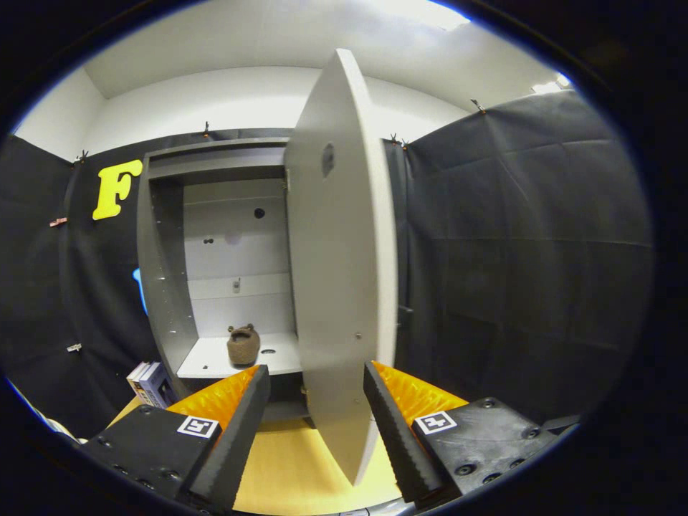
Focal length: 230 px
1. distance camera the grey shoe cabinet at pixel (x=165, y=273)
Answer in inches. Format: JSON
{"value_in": 18.3}
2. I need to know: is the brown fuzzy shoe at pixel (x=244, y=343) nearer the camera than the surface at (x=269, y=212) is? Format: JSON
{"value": true}
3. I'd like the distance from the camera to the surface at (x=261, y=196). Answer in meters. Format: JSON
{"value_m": 0.719}
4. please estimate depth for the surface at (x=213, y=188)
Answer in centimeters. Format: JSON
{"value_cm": 66.0}
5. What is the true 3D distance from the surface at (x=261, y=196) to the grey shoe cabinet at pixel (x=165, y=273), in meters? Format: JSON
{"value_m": 0.416}
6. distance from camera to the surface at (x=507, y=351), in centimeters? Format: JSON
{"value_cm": 65.4}
